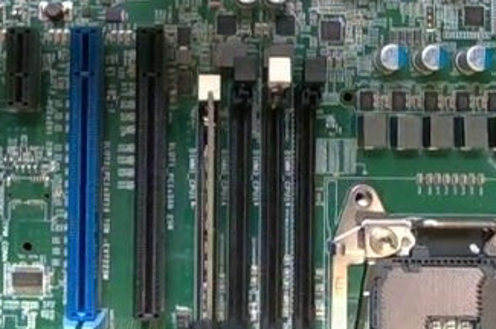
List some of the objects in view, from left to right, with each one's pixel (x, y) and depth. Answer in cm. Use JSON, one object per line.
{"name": "black expansion slot", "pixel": [151, 114], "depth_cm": 18.6}
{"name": "black memory slot", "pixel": [240, 198], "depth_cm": 19.0}
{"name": "silver cylindrical capacitor", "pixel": [431, 58], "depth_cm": 18.4}
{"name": "silver cylindrical capacitor", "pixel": [472, 60], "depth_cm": 18.4}

